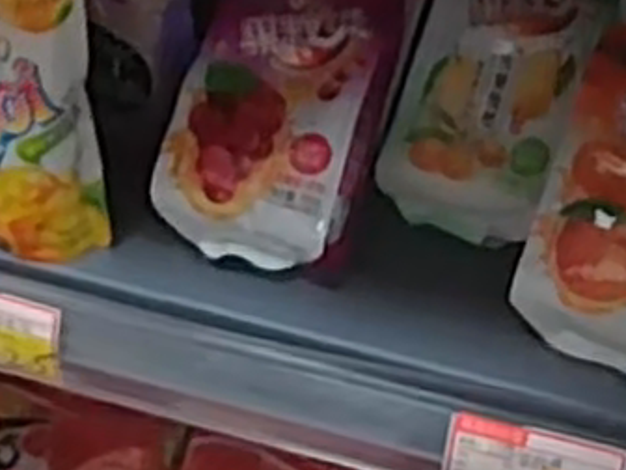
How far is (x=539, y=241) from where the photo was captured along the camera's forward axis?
49.7 centimetres

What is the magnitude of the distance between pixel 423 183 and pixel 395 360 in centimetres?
7.9

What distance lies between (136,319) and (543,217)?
18.6 centimetres

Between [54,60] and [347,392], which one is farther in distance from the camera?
[347,392]

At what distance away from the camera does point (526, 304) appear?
1.634ft

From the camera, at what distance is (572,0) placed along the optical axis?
21.54 inches

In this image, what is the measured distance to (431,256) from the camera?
0.555 meters

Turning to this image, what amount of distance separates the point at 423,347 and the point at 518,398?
48 mm

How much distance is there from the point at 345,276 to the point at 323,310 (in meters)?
0.018

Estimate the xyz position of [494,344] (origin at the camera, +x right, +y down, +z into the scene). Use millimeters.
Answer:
(79, 47, 538)

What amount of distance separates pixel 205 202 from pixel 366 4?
111mm

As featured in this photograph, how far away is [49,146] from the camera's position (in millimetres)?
519

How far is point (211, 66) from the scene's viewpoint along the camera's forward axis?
21.77 inches

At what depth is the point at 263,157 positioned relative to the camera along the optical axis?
52.7cm

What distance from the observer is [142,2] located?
555 mm

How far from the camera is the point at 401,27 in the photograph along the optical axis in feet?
1.807

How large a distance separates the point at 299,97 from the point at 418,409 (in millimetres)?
143

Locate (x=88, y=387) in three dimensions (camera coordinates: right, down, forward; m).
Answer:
(-0.097, 0.067, 0.565)

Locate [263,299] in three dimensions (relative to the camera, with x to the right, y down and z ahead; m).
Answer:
(-0.021, 0.029, 0.564)
